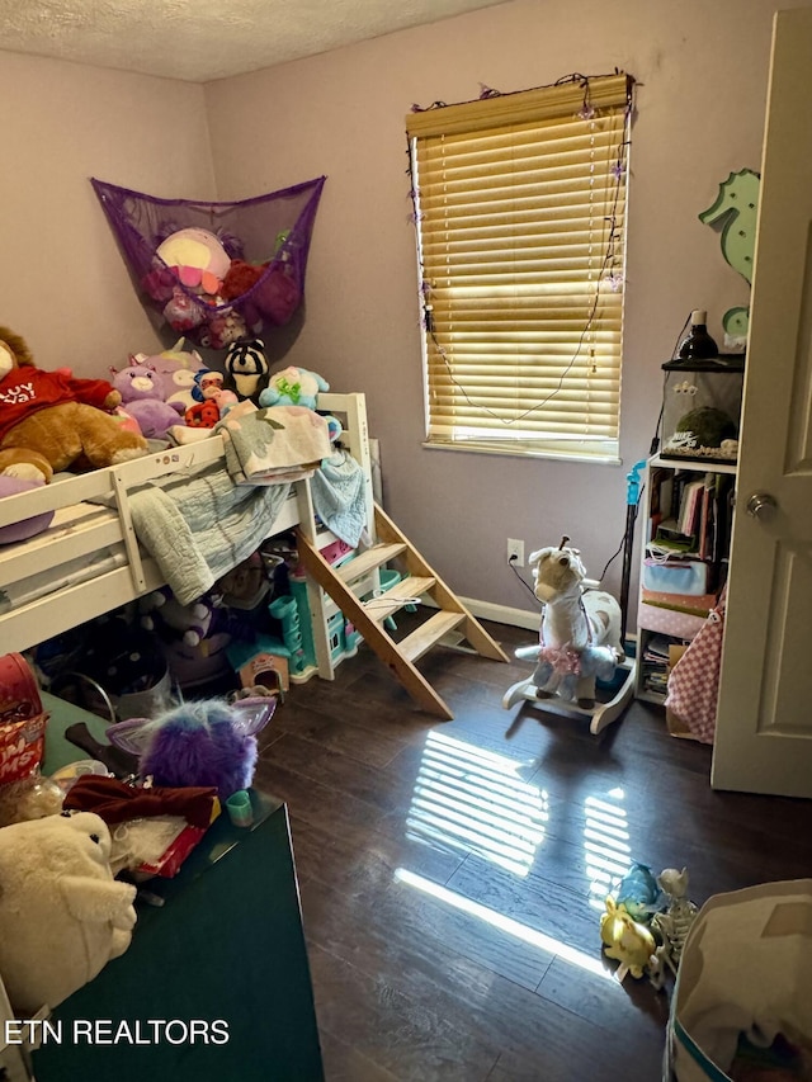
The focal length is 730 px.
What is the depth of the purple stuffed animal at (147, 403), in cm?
265.6
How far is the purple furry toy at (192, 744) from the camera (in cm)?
109.5
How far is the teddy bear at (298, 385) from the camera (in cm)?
278.7
